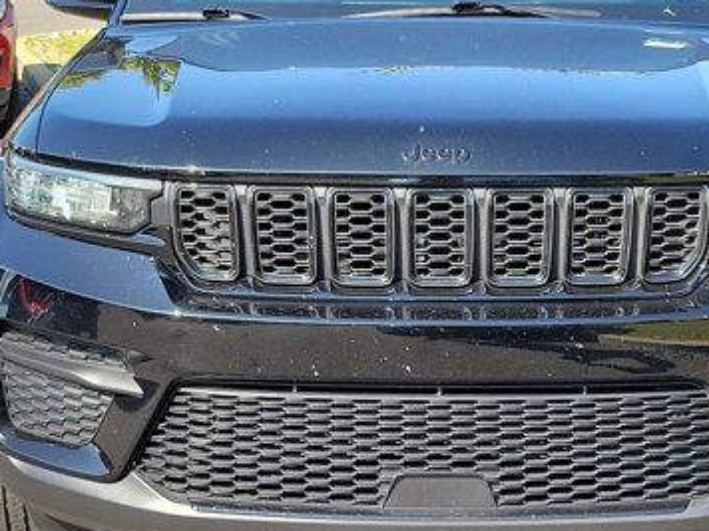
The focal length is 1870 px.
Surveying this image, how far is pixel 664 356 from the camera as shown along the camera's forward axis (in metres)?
3.51

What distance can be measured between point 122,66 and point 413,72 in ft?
2.30

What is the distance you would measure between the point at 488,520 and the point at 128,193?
94cm

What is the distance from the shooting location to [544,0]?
15.8 ft

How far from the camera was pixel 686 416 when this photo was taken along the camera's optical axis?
3.58 m

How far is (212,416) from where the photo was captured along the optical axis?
360 centimetres

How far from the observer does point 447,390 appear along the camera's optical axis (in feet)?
11.6

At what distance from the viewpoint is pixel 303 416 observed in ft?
11.7

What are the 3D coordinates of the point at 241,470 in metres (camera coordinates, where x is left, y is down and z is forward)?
(0.21, 0.39, 3.60)

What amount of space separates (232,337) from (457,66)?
0.88m

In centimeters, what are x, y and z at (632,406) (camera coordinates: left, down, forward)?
(-53, 27, 356)

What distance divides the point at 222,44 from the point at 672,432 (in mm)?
1480

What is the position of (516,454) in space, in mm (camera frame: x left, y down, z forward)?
(-309, 360, 3553)

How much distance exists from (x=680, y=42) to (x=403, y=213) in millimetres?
1174

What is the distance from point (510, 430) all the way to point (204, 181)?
75 centimetres

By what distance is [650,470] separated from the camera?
3582 mm

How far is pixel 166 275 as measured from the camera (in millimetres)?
3602

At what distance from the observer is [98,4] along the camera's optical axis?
546 cm
